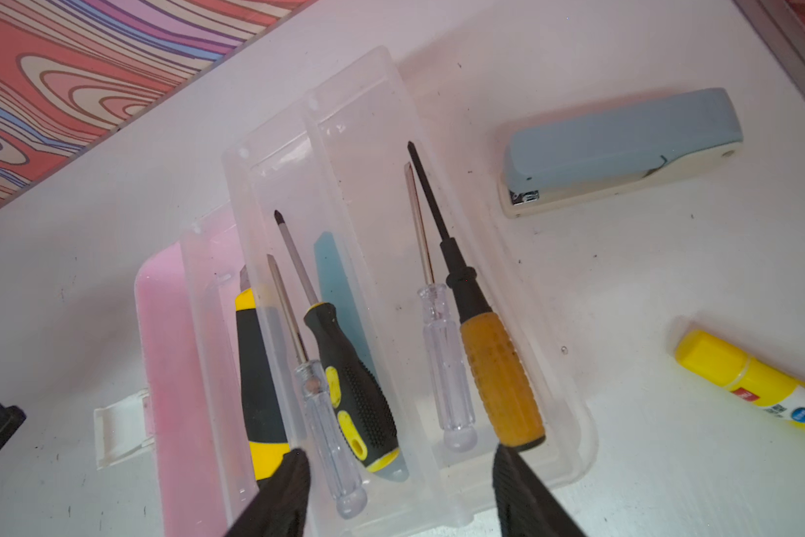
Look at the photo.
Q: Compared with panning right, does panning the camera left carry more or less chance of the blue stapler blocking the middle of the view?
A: less
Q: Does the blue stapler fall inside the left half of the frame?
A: no
